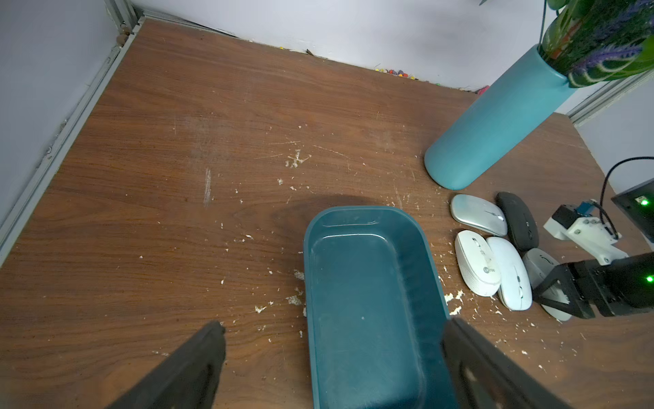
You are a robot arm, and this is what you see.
1. What's the minimum gripper opening that fits around the vase at [530, 90]?
81 millimetres
2. Which of the vase at [530, 90] and the black mouse at [521, 223] is the camera farther from?
The black mouse
